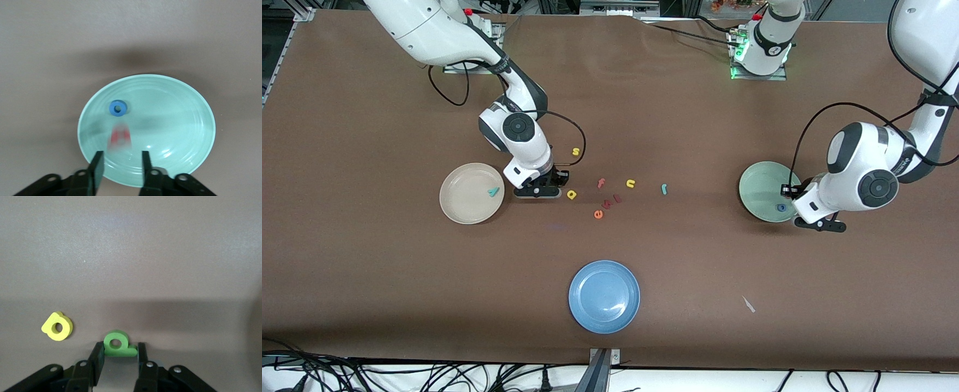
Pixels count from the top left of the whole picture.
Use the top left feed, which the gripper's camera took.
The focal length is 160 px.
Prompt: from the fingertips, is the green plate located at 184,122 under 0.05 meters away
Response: No.

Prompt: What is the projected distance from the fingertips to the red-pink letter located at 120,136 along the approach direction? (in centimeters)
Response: 8.9 centimeters.

